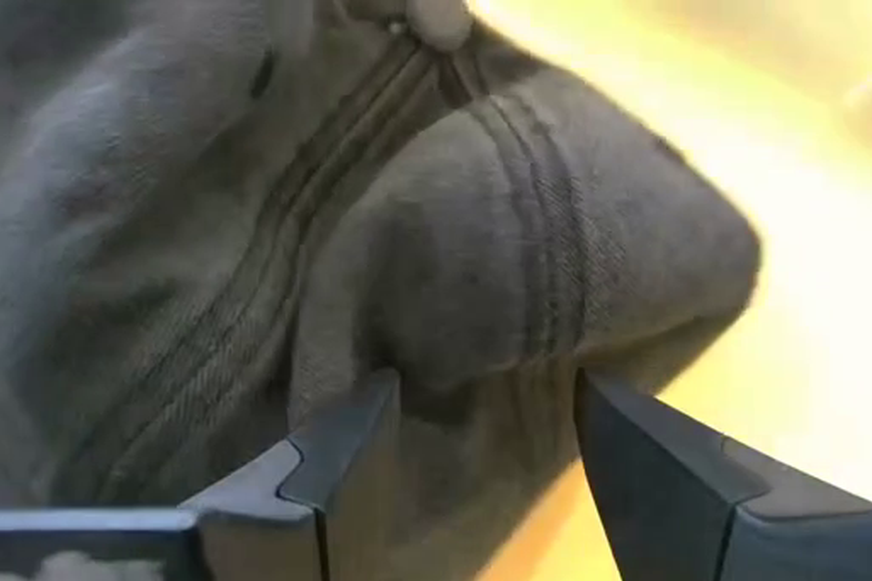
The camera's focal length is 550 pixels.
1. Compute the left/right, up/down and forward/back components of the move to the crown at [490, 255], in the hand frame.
0.003 m left; 0.029 m up; 0.002 m forward.
